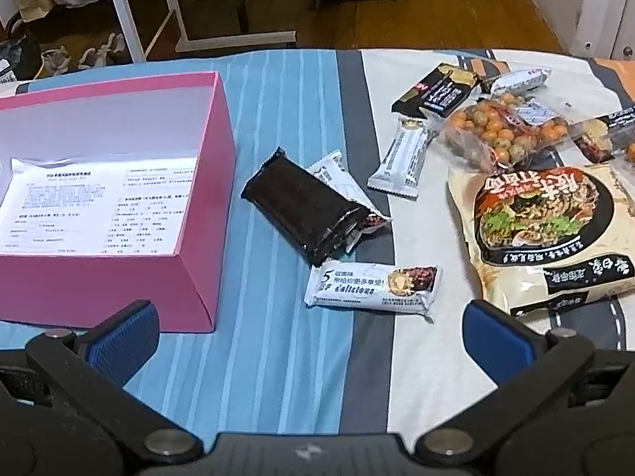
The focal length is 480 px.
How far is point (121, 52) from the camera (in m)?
1.471
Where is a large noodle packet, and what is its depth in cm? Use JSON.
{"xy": [559, 238], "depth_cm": 32.4}
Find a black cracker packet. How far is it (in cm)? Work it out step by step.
Pixel: (308, 212)
Endpoints: (281, 230), (323, 183)
Apparent size = √((323 - 281)² + (230 - 183)²) = 63 px
True size ≈ 5.5 cm
Depth = focal length × true size / apparent size = 480 × 5.5 / 63 = 41.9 cm
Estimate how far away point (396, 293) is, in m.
0.340
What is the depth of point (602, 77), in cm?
51.8
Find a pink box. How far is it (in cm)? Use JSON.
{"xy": [160, 117], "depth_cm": 45.0}
